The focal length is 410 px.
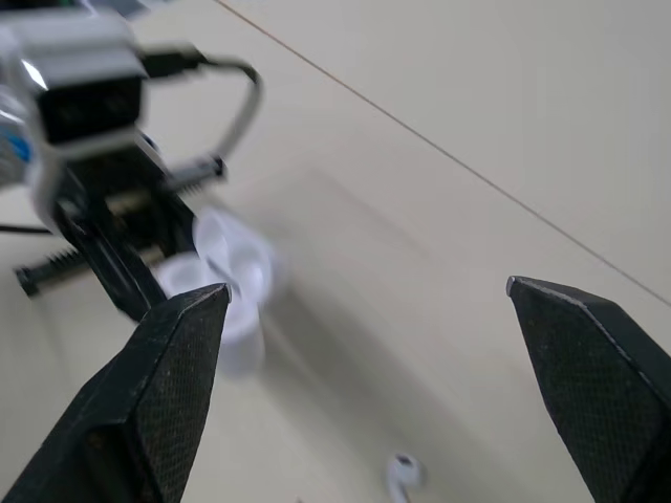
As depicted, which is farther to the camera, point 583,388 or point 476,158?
point 476,158

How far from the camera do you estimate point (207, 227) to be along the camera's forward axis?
153mm

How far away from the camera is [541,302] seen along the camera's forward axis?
87 mm

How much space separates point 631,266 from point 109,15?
0.958 feet

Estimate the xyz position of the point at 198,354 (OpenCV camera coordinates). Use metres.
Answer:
(-0.027, 0.020, 0.081)

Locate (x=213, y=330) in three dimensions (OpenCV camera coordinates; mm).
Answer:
(-28, 18, 92)

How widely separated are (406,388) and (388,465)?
4.0 cm

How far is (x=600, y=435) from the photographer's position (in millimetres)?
68

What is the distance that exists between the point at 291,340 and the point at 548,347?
0.190 m

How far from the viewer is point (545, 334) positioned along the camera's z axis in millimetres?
85

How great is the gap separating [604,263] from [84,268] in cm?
28.2

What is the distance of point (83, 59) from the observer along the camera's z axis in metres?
0.145

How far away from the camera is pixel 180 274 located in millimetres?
140

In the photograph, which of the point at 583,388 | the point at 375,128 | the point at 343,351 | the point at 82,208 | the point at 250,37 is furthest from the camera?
the point at 250,37

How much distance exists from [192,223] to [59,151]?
0.195 ft

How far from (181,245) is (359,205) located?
0.151 metres

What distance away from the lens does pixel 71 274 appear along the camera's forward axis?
0.179 meters

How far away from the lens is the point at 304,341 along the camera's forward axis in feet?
0.835

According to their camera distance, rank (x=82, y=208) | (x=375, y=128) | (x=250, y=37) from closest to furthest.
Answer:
(x=82, y=208), (x=375, y=128), (x=250, y=37)

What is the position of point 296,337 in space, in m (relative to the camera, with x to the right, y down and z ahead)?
(-0.026, 0.053, 0.256)

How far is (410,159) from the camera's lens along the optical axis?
326 millimetres

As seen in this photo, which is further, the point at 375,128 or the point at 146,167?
the point at 375,128
